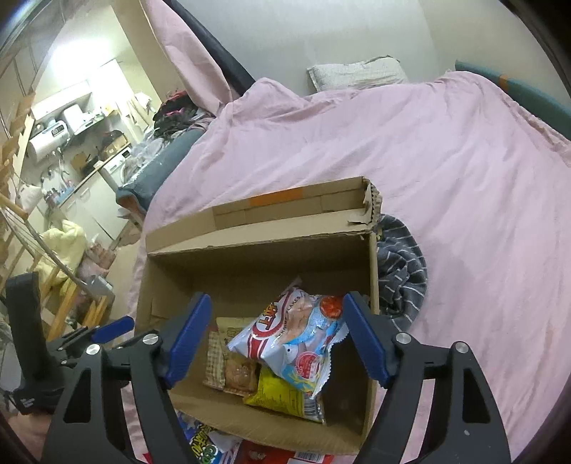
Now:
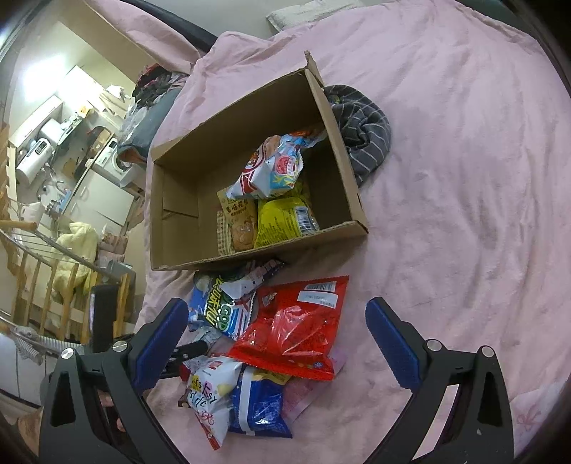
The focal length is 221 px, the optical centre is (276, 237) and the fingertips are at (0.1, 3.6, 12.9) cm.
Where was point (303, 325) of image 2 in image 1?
out of view
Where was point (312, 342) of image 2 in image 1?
out of view
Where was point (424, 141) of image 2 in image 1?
[460, 314]
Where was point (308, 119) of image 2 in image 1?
[347, 278]
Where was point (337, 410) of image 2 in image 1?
out of view
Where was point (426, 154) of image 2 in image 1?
[457, 334]
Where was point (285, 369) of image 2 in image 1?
out of view
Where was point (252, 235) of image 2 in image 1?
[248, 382]
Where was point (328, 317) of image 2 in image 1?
out of view
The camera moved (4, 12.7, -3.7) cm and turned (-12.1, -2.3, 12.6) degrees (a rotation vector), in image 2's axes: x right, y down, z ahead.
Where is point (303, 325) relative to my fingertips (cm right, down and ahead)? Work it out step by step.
In image 1: out of view, so can't triangulate
Depth ≈ 18.1 cm
Right of the camera ≈ 2.4 cm
Down from the camera ≈ 7.7 cm
Offset = (right, down, depth) - fingertips = (2.4, 7.7, 18.1) - (0.1, 3.6, 12.9) = (2.3, 4.1, 5.2) cm
Between the fingers? no
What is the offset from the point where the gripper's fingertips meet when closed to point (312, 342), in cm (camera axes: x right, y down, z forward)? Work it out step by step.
In image 1: out of view, so can't triangulate
Depth ≈ 17.2 cm
Right of the camera ≈ 3.1 cm
Down from the camera ≈ 9.0 cm
Offset = (right, down, depth) - fingertips = (3.1, 9.0, 17.2) - (0.1, 3.6, 12.9) = (3.0, 5.4, 4.3) cm
Between the fingers? no
